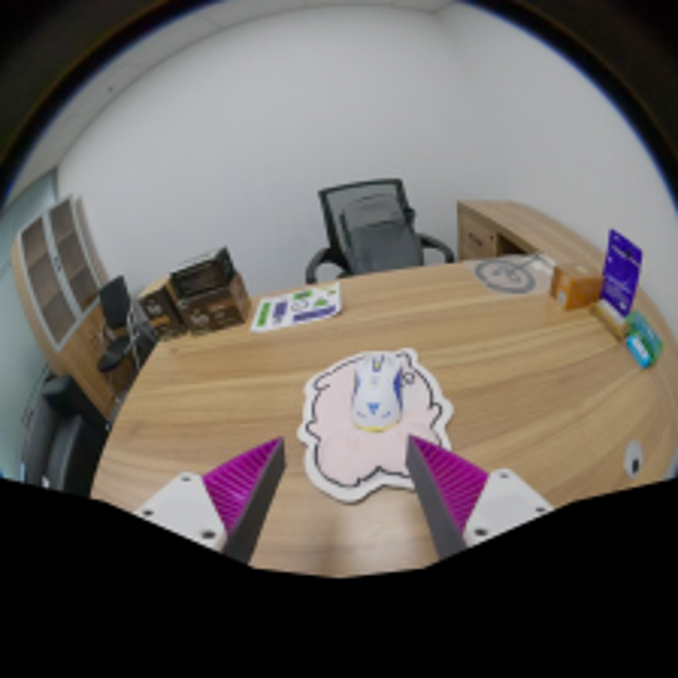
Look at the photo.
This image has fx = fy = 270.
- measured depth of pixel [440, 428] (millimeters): 291
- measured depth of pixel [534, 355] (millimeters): 340
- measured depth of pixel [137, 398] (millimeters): 450
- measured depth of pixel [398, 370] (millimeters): 341
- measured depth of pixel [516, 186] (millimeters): 1114
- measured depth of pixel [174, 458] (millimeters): 322
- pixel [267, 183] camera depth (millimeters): 1409
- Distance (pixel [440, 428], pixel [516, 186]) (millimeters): 1619
